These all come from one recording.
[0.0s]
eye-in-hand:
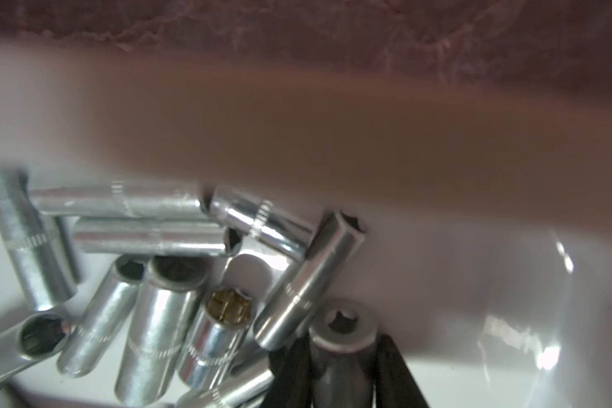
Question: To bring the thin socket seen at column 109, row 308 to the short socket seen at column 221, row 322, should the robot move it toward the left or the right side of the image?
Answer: right

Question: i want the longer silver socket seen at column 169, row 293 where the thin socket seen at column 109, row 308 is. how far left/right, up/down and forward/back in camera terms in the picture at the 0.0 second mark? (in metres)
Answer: left by 0.025, then down by 0.008, then forward by 0.010

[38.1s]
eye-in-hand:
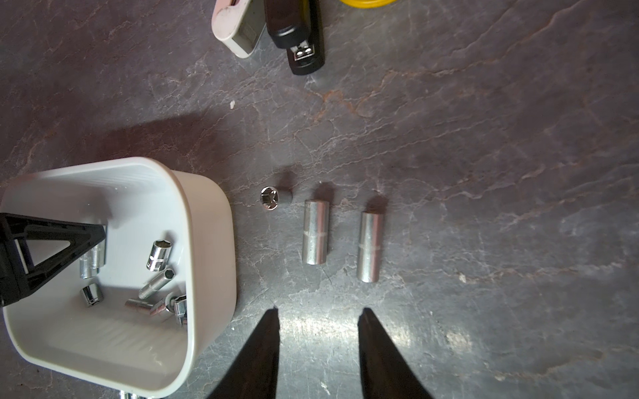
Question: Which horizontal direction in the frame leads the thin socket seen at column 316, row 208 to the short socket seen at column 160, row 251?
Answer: left

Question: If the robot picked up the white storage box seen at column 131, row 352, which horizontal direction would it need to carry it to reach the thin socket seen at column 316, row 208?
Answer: right

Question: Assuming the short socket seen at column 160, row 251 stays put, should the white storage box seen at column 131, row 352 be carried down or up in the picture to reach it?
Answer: up

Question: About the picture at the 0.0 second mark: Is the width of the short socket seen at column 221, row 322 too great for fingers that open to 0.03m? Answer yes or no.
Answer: no

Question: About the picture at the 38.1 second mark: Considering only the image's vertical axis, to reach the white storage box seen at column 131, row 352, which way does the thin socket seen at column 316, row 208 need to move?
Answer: down

